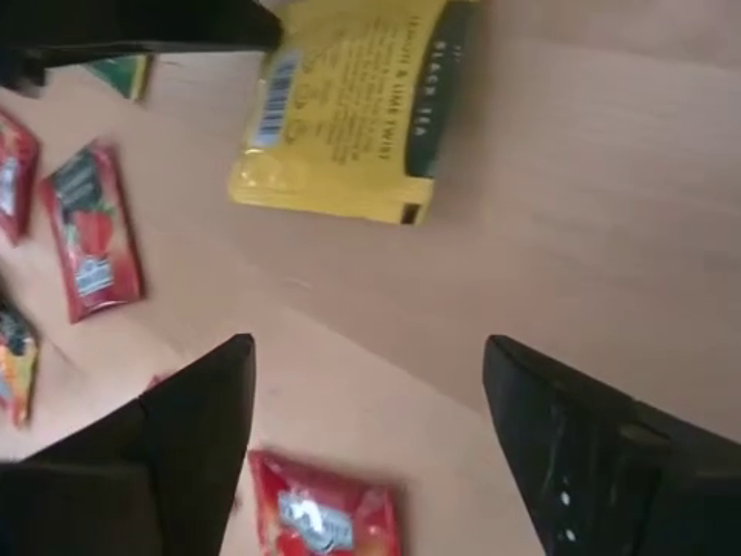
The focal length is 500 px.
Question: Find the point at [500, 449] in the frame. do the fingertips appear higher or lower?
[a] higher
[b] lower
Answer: a

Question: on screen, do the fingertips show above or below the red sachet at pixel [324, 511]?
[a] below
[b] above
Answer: b

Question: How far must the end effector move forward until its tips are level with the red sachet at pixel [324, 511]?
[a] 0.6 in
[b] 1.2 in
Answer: b

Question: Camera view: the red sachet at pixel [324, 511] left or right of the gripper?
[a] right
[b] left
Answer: b

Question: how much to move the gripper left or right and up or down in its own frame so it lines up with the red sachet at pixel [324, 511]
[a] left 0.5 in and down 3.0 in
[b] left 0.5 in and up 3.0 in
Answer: a

